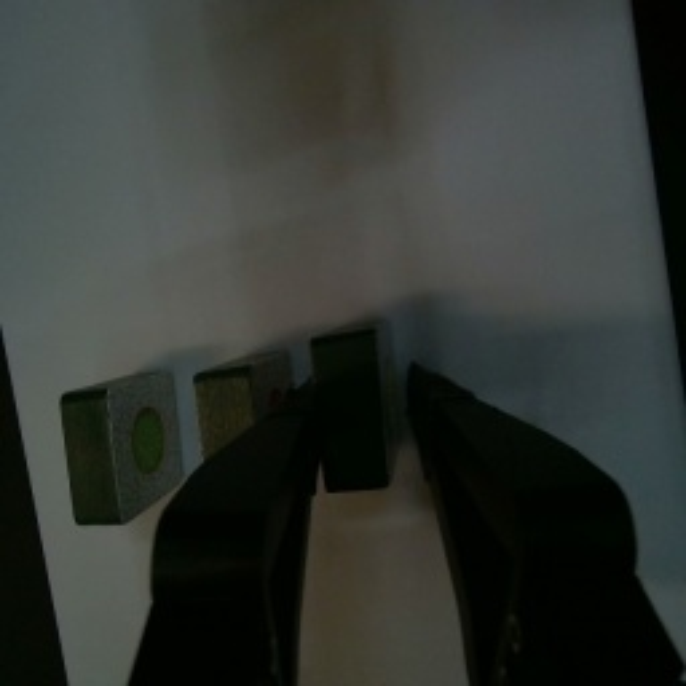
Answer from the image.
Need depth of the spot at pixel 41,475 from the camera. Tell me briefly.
Estimated at 0.195m.
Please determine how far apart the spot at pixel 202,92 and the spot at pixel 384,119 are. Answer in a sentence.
It comes to 0.074m.
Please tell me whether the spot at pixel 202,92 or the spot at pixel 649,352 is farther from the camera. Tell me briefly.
Looks like the spot at pixel 202,92.
